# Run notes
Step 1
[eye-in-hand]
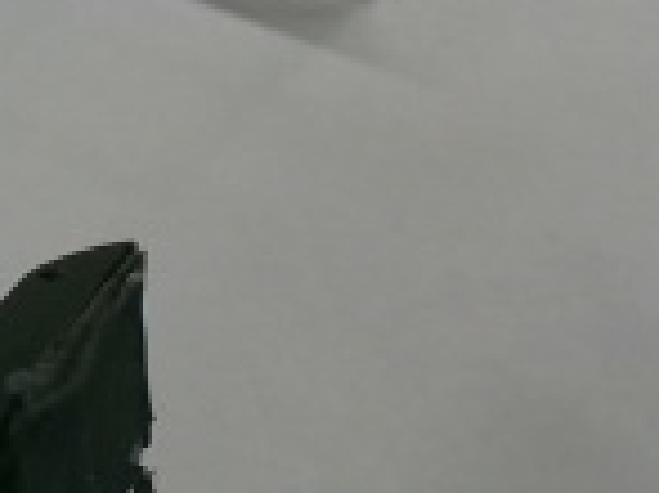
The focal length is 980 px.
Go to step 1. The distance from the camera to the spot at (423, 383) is 17 centimeters.
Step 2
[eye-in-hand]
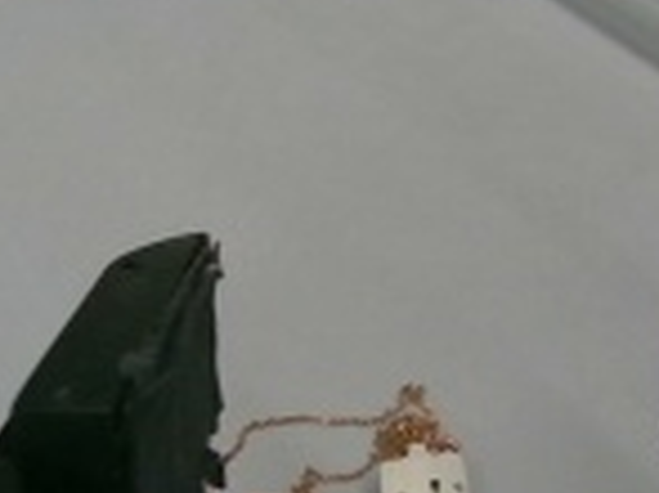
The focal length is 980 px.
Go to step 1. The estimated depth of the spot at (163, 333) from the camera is 18 centimeters.
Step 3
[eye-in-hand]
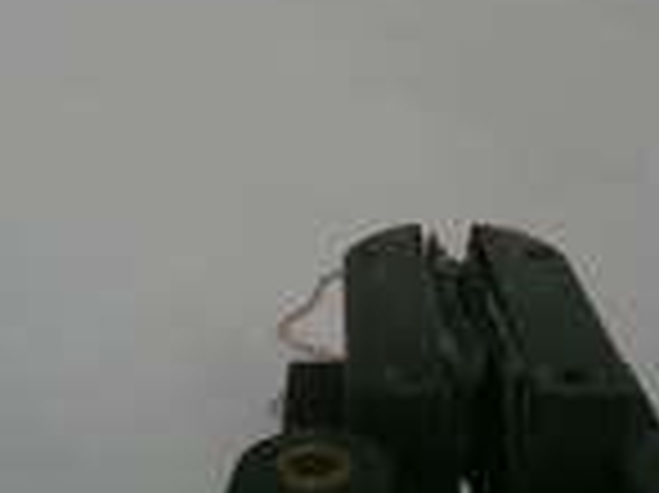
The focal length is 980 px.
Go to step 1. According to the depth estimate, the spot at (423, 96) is 21 centimeters from the camera.
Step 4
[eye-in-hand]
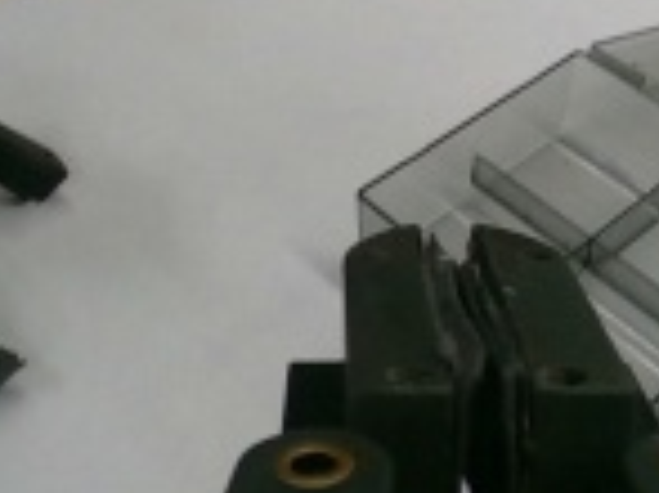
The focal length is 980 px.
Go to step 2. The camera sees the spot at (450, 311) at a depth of 20 centimeters.
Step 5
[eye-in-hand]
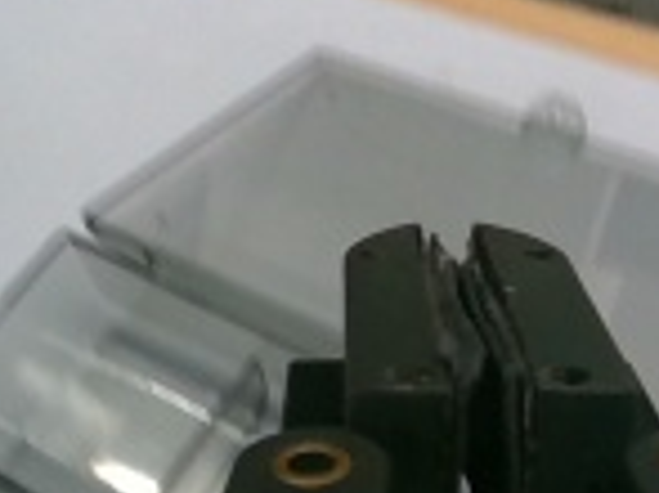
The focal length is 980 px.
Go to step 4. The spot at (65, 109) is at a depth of 45 centimeters.
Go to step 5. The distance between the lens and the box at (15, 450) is 28 centimeters.
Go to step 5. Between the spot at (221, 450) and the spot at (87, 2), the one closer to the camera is the spot at (221, 450).
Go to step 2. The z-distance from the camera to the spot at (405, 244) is 20 centimeters.
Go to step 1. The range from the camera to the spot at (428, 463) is 16 centimeters.
